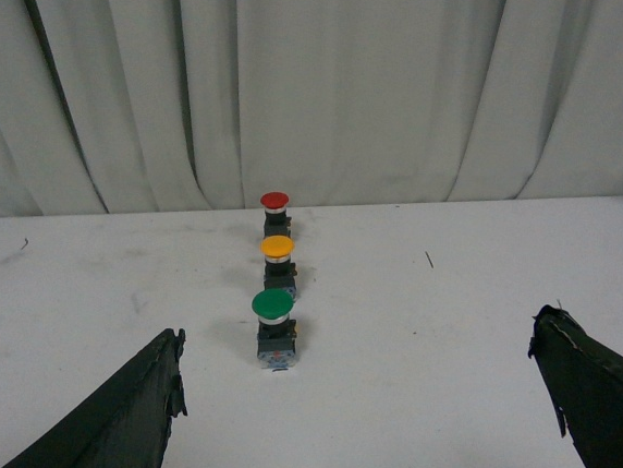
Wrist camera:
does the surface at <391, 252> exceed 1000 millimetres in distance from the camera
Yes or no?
No
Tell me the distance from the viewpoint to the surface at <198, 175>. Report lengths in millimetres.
665
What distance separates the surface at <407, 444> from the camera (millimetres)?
361
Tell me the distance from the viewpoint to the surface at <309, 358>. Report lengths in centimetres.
44.2
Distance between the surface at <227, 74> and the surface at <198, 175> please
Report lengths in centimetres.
16.3
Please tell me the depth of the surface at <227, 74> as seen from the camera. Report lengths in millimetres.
575
